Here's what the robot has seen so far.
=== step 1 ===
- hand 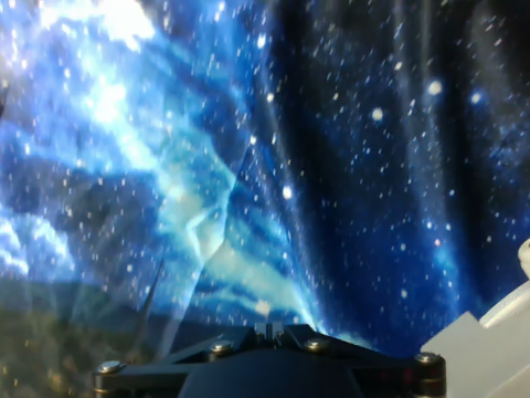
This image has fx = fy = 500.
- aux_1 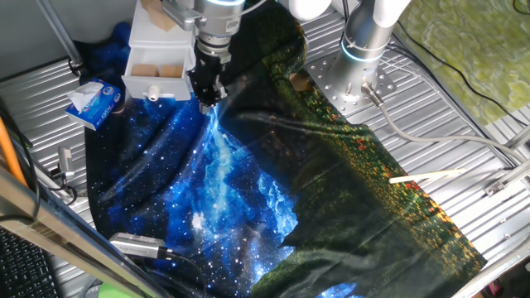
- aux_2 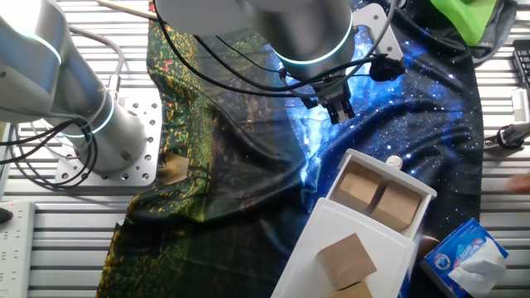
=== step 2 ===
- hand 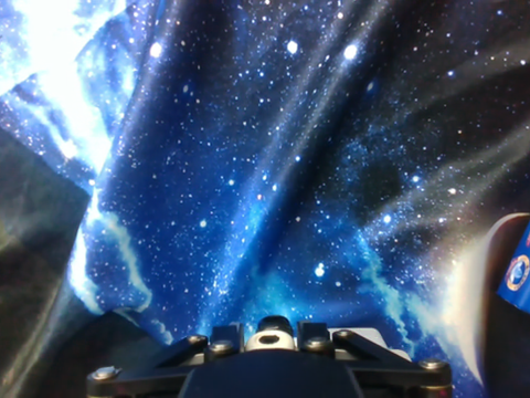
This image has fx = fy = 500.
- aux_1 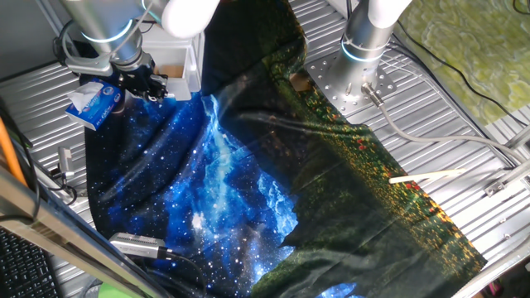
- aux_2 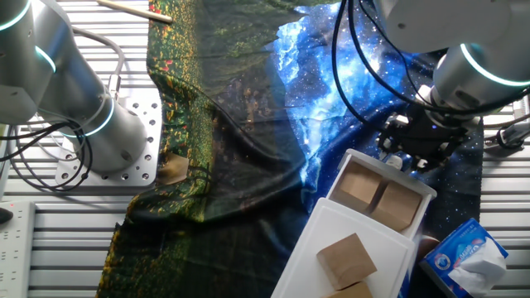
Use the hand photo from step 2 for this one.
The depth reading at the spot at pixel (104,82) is 0.371 m.
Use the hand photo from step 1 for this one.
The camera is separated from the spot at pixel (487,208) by 0.396 m.
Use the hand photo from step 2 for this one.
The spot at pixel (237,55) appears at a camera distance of 0.367 m.
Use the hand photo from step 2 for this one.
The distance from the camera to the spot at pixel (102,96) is 0.372 m.
